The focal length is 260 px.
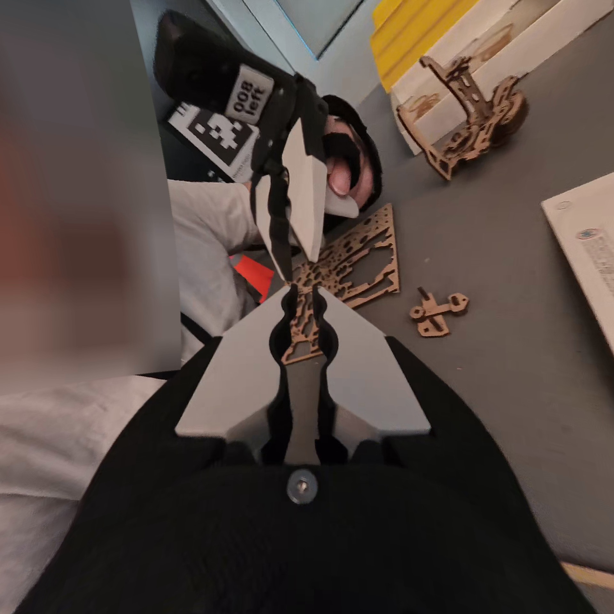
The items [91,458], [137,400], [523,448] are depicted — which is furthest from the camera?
[137,400]

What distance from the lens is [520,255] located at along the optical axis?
16.3 cm

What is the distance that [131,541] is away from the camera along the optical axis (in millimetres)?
43

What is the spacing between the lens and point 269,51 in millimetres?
2115

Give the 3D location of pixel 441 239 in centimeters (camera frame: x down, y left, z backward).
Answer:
(-5.7, -11.3, -21.6)

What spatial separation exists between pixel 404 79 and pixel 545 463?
0.499m

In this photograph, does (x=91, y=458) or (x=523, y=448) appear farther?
(x=91, y=458)

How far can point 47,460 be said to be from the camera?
0.745ft

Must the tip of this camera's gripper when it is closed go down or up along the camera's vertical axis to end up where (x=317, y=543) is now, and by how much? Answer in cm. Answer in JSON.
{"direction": "down", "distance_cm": 5.3}

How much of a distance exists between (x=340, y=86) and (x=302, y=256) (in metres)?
2.689

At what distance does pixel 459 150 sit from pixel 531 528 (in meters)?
0.280

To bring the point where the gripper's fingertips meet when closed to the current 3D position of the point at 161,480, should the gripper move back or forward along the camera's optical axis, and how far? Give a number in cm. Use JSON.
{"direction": "back", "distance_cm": 9.9}

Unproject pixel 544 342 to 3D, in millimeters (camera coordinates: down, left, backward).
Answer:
(18, -121, -132)

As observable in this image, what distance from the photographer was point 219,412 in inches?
2.70

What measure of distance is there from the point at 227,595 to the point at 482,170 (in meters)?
0.295

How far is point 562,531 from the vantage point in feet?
0.321

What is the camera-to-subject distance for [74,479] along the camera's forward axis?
23.5 centimetres

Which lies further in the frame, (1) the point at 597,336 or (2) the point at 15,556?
(2) the point at 15,556

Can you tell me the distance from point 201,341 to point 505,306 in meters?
0.333

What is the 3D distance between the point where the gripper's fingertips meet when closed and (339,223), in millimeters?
242

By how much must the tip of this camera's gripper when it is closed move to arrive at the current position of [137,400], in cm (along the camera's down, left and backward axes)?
(11.6, 18.5, -13.1)

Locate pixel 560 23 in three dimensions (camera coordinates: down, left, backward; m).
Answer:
(-0.238, -0.213, -0.217)

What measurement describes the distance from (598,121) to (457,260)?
121mm

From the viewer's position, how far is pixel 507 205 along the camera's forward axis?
0.188m

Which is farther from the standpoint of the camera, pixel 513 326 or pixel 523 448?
pixel 513 326

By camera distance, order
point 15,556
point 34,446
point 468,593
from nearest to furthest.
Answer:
point 468,593, point 15,556, point 34,446

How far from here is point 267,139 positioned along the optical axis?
0.693 ft
